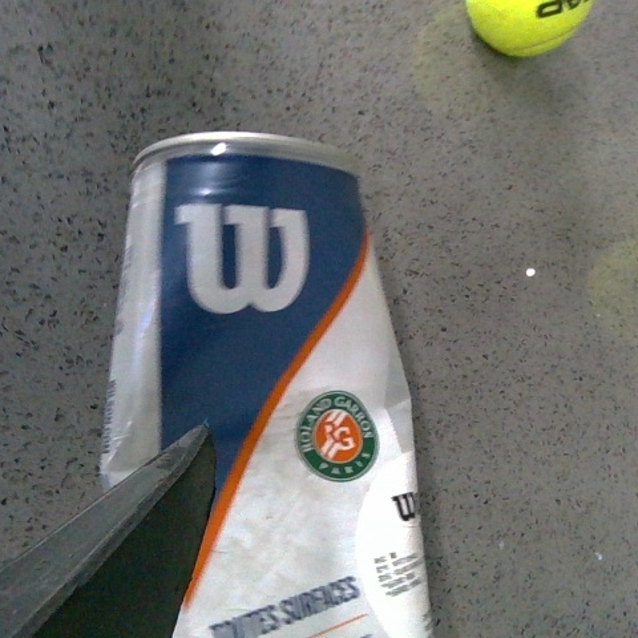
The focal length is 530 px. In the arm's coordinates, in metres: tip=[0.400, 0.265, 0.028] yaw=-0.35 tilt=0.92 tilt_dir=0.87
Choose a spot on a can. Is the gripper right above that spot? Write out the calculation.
Can: pixel (259, 399)
Where the gripper would land: (313, 464)
Gap right in the picture ≈ -0.019 m
Gap up in the picture ≈ 0.017 m
Picture right, in the arm's axes = (cos(yaw), sin(yaw)) = (cos(-0.35), sin(-0.35)) = (0.939, -0.343)
Picture up, in the arm's axes = (-sin(yaw), cos(yaw)) = (0.343, 0.939)
Move = gap right × picture right + gap up × picture up = -0.019 × (0.939, -0.343) + 0.017 × (0.343, 0.939) = (-0.012, 0.022) m
New position = tip + move = (0.400, 0.265) + (-0.012, 0.022) = (0.388, 0.287) m
Distance to move = √((-0.012)² + 0.022²) = 0.025 m
Lined up (within 0.02 m)? 0.025 ≥ 0.02, so no
